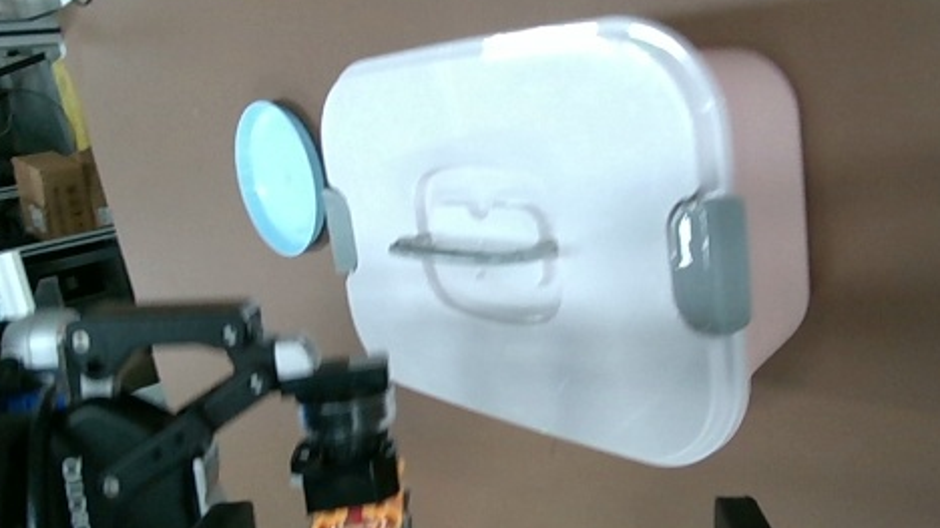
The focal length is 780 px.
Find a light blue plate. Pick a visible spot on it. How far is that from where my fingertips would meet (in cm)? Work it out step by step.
Where the fingertips would meet: pixel (485, 512), depth ≈ 16.4 cm
Light blue plate: pixel (276, 155), depth ≈ 91.6 cm
Ahead = object depth − fingertip depth = 91.6 − 16.4 = 75.2 cm
Right of the fingertips ≈ -29.7 cm
Down from the fingertips ≈ -14.8 cm
Straight-line distance = √(ahead² + right² + down²) = √(75.2² + (-29.7)² + (-14.8)²) = 82.2 cm
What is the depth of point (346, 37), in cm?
78.1
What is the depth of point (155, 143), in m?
1.191
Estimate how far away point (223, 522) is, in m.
0.136
